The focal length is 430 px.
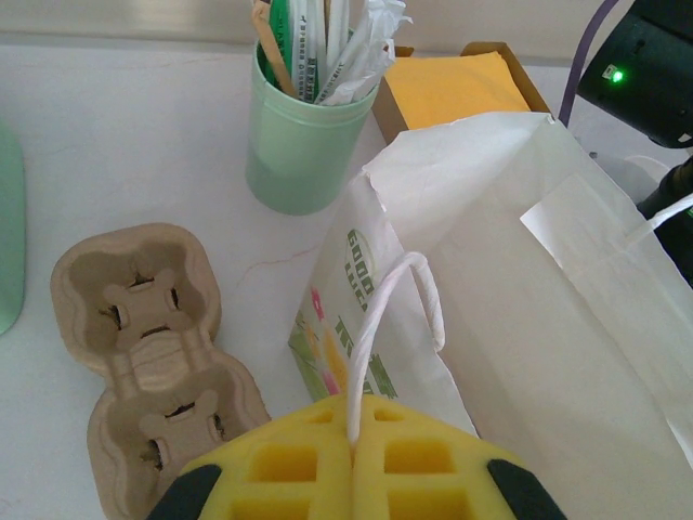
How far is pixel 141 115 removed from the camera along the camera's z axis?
0.462 meters

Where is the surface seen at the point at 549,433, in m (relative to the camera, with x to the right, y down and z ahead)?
(0.131, 0.113, 0.274)

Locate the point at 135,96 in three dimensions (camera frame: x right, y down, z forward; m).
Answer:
(-0.235, -0.181, 0.470)

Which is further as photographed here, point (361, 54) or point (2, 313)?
point (2, 313)

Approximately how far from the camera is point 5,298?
1.067 feet

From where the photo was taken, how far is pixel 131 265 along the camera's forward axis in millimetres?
332

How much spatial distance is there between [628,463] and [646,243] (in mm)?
124

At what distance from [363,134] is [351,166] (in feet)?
0.171

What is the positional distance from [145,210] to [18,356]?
162 millimetres

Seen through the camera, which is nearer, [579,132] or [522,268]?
[522,268]

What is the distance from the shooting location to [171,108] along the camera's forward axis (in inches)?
18.68

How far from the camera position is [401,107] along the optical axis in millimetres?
486

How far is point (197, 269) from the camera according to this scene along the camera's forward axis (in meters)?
0.322

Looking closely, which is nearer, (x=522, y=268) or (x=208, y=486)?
(x=208, y=486)

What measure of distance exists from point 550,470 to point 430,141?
228mm

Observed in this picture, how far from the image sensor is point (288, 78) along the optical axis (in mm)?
338

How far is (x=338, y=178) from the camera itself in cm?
42.7
